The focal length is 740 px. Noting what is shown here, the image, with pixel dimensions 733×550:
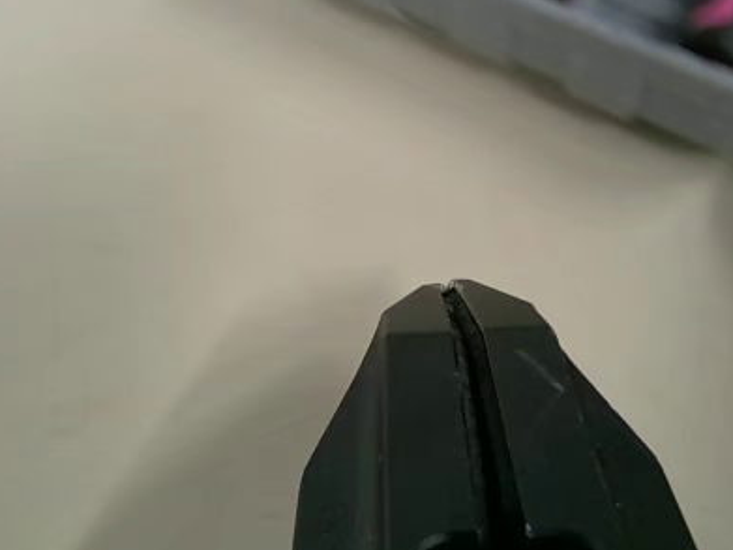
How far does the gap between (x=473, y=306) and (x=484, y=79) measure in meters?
0.07

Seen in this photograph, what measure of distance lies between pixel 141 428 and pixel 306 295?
0.03m

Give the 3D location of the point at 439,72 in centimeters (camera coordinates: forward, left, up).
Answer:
(13.6, -1.4, 3.8)

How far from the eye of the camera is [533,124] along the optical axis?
130 mm

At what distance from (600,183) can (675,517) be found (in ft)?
0.24

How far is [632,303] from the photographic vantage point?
11.5cm

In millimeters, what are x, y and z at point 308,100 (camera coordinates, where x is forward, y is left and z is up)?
(135, 11, 33)

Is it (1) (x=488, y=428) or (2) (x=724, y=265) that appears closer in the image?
(1) (x=488, y=428)

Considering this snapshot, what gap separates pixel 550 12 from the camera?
12.8 centimetres

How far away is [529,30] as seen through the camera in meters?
0.13

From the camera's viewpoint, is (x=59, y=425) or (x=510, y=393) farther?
(x=59, y=425)

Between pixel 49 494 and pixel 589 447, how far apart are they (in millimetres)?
80

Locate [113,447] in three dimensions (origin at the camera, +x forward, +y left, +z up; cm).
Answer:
(11.1, 3.7, -2.5)

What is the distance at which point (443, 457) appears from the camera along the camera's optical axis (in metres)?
0.06

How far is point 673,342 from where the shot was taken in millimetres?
112

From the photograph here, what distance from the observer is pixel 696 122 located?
0.13m

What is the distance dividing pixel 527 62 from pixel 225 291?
2.80 inches

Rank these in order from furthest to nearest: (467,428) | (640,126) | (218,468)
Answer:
(640,126), (218,468), (467,428)

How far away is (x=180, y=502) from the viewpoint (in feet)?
0.35

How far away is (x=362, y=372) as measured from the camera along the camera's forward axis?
8.0cm

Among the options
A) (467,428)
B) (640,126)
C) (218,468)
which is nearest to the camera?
(467,428)

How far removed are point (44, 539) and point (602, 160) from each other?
0.346 feet
